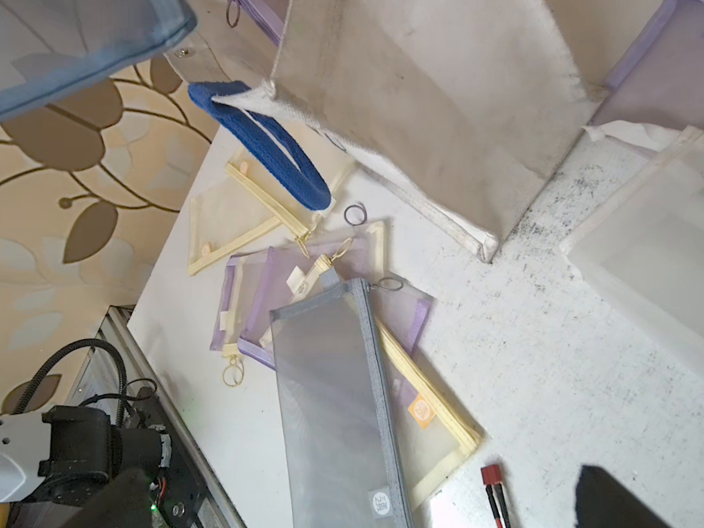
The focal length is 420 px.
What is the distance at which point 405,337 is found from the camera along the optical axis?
1.222ft

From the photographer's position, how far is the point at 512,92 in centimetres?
28.3

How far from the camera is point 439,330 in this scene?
0.359m

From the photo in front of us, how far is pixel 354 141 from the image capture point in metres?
0.210

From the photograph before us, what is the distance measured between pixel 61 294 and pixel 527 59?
2.606 ft

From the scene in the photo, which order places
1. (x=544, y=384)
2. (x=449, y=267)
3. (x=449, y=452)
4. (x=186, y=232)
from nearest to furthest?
(x=544, y=384) < (x=449, y=452) < (x=449, y=267) < (x=186, y=232)

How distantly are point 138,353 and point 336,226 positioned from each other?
1.419 feet

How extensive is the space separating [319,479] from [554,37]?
1.208ft

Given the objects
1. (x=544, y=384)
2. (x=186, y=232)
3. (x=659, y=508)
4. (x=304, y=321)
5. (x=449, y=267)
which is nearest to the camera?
(x=659, y=508)

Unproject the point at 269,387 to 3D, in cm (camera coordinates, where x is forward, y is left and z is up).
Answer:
(47.4, 9.2, -12.8)

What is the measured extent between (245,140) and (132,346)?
57.1 centimetres

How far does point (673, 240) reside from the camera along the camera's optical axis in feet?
0.859

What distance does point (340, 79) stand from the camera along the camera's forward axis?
19.9 cm

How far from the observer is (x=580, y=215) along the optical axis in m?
0.312

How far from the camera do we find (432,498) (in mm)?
329

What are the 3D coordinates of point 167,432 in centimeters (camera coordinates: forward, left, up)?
(56.3, 24.4, -20.7)

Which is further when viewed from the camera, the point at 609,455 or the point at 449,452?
the point at 449,452

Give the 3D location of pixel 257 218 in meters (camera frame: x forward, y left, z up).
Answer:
(0.564, 0.127, 0.057)

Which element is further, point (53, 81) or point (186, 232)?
point (186, 232)

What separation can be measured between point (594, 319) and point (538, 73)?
160 millimetres

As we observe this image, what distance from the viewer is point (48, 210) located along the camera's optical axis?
0.671 metres

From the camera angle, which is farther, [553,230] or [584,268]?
[553,230]

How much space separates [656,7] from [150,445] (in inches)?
25.85
